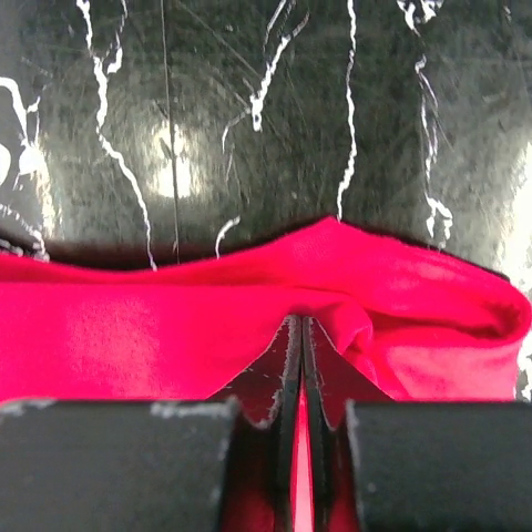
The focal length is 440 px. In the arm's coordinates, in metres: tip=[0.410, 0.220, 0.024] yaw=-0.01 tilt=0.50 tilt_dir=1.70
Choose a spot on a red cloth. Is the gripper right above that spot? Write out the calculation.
Red cloth: at (430, 326)
Spot straight below the gripper: (300, 327)
Gap right in the image ≈ 0.045 m
Gap up in the image ≈ -0.003 m
Image right, in the arm's axes = (cos(yaw), sin(yaw)) = (cos(-0.01), sin(-0.01)) = (1.000, -0.010)
Image up, in the arm's axes = (-sin(yaw), cos(yaw)) = (0.010, 1.000)
Move = gap right × image right + gap up × image up = 0.045 × (1.000, -0.010) + (-0.003) × (0.010, 1.000) = (0.045, -0.003) m
New position = tip + move = (0.410, 0.220) + (0.045, -0.003) = (0.455, 0.217) m
Length of the move = √(0.045² + (-0.003)²) = 0.045 m
Lined up (within 0.02 m)? 0.045 ≥ 0.02, so no
